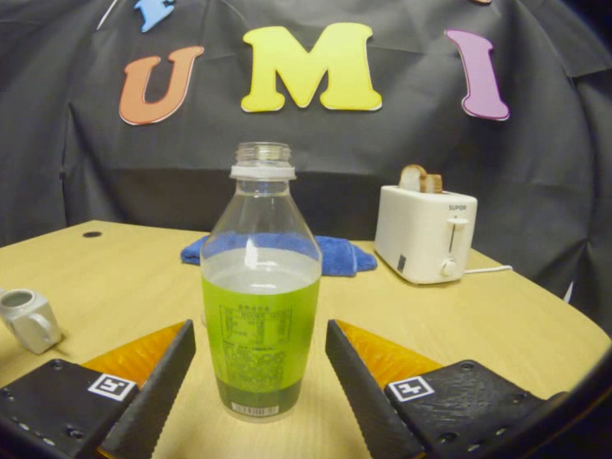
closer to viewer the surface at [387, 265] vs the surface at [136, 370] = the surface at [136, 370]
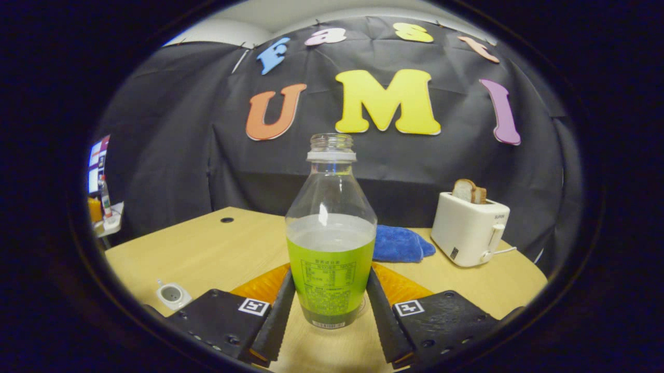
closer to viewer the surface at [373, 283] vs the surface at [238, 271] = the surface at [373, 283]
